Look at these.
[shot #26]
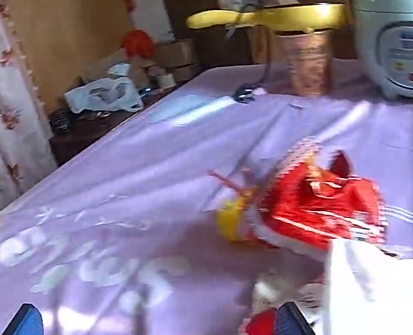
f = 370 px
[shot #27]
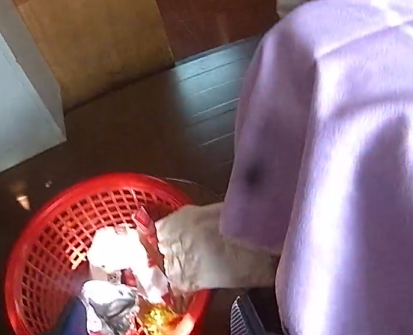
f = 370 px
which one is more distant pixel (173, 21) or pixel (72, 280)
pixel (173, 21)
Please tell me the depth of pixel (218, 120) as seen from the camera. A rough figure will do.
1.30 m
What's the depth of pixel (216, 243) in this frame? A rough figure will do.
0.31 m
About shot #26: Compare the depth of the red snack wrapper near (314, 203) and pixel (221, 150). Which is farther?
pixel (221, 150)
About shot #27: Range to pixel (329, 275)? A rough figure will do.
0.14 m
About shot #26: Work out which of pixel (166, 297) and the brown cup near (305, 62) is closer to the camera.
pixel (166, 297)
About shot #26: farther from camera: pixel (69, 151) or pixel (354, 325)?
pixel (69, 151)
